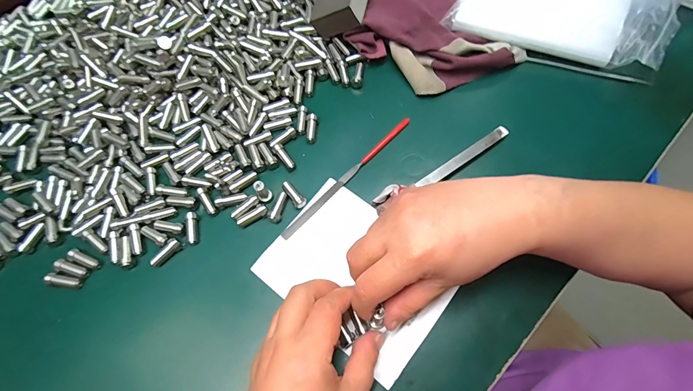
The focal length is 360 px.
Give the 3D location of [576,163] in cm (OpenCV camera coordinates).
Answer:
(19.8, -2.8, 30.9)

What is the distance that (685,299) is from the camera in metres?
0.283

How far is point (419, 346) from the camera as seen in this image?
26.2 cm

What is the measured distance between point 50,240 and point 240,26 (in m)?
0.262

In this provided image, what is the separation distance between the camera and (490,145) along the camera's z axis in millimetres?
318

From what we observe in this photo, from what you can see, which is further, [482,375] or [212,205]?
[212,205]

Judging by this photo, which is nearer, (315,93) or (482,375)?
(482,375)

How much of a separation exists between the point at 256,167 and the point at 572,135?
0.286 metres

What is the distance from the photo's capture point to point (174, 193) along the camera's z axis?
315 millimetres

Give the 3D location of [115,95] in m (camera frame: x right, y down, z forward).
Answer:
(-0.225, -0.097, 0.349)

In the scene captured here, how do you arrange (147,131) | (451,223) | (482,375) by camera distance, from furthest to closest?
1. (147,131)
2. (482,375)
3. (451,223)

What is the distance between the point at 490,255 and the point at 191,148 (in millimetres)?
269

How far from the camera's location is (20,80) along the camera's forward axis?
0.362 meters

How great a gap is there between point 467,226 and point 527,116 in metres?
0.176

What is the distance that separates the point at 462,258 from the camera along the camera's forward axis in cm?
21.1

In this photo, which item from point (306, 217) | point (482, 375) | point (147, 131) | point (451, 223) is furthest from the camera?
point (147, 131)

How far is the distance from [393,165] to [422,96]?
79 millimetres

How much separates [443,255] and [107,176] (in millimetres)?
296

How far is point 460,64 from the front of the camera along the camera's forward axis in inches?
13.41

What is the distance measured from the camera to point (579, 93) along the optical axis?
0.340m

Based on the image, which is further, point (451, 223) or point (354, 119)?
point (354, 119)

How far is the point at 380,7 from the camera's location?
0.355 m

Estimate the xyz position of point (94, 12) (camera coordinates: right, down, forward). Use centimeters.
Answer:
(-26.3, -19.0, 37.5)
